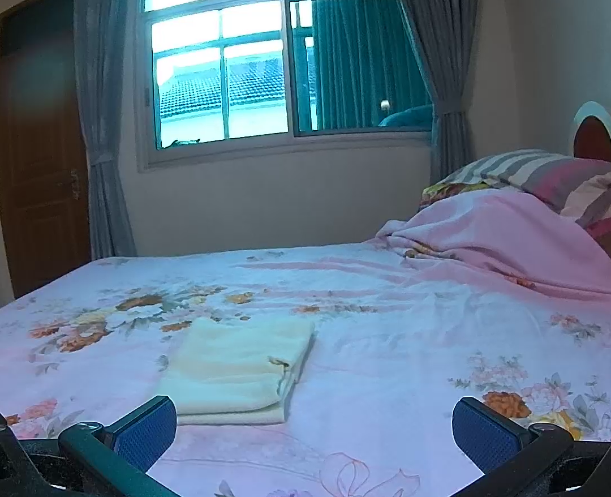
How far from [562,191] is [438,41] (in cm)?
138.6

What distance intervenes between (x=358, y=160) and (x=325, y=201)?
272mm

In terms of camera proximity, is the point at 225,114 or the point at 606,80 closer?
the point at 606,80

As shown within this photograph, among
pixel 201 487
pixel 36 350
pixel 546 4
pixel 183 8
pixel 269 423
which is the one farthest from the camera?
pixel 183 8

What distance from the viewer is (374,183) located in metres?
2.12

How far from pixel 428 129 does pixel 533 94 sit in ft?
1.95

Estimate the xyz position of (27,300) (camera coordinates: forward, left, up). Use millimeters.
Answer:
(1065, 845, -131)

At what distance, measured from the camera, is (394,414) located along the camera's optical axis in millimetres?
438

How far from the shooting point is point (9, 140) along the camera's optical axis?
2.25 meters

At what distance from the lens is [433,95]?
1945 millimetres

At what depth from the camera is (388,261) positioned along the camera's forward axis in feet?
3.78

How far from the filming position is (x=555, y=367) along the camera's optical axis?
0.50m

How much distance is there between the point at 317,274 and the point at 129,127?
172.1 centimetres

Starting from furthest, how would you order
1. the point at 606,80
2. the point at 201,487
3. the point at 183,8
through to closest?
the point at 183,8
the point at 606,80
the point at 201,487

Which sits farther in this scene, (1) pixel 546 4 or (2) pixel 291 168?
(2) pixel 291 168

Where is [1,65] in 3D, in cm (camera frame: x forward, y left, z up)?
(217.8, 212.4, 136.4)

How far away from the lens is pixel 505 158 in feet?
3.72

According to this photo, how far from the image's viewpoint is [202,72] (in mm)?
2245

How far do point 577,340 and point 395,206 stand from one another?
5.211ft

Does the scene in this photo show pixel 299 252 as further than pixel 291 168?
No

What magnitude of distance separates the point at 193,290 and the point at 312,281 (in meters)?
0.30

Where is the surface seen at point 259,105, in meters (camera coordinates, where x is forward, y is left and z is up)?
(2.245, 0.254, 0.805)

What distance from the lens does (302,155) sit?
2138 mm
